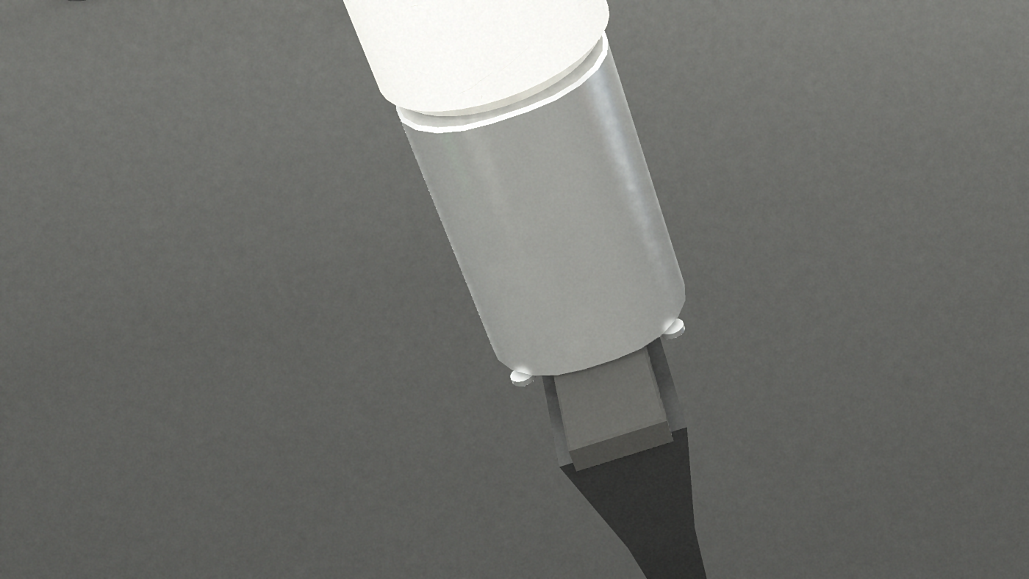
Prompt: How far apart, point to point, are the surface at column 671, row 434 and the surface at column 719, row 411?
Response: 26.3 inches

Prompt: Please tell me the depth of the surface at column 1016, row 397 as seen from the camera.
Response: 38.4 inches

Prompt: The surface at column 528, row 369 from the surface at column 511, row 243, distance?
Response: 1.2 inches

Prompt: Camera distance of the surface at column 528, row 369?
Response: 12.7 inches

